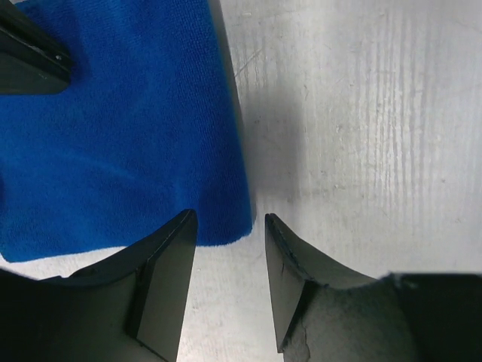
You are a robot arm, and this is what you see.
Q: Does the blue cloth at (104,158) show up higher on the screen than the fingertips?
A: Yes.
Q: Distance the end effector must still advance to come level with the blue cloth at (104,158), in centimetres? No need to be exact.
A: Roughly 4 cm.
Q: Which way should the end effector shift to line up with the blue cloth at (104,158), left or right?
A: Left.
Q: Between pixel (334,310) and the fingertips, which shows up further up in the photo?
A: The fingertips.
